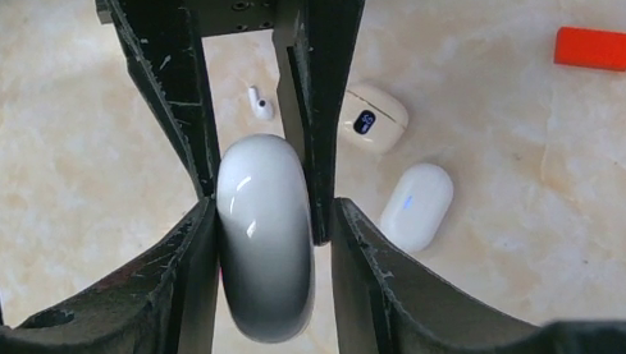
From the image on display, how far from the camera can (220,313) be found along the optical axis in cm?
44.1

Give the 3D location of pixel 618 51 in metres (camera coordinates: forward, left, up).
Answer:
(0.401, -0.221, 0.091)

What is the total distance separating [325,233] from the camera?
0.170m

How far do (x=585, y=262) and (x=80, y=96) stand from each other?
0.424 metres

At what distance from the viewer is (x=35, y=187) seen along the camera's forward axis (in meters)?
0.471

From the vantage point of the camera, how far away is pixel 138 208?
0.456 metres

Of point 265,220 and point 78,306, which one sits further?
point 265,220

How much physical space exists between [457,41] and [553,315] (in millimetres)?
213

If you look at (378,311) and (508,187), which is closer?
(378,311)

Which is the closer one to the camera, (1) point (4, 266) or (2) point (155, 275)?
(2) point (155, 275)

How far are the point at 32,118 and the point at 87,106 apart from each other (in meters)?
0.053

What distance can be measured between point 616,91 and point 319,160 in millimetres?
343

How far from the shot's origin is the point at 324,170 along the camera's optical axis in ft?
0.523

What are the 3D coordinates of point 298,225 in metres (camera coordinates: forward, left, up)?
(0.138, 0.004, -0.012)

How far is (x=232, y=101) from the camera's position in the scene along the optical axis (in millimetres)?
451

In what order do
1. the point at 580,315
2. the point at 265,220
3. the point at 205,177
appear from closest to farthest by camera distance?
the point at 265,220 → the point at 205,177 → the point at 580,315

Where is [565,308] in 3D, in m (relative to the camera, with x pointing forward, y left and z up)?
(0.407, -0.179, -0.093)

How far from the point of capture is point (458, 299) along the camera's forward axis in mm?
85

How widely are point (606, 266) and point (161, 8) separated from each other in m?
0.384

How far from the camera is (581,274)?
40.7 cm

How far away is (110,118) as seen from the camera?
46.6cm

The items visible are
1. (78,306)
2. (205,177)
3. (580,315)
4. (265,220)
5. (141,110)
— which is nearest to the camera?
(78,306)
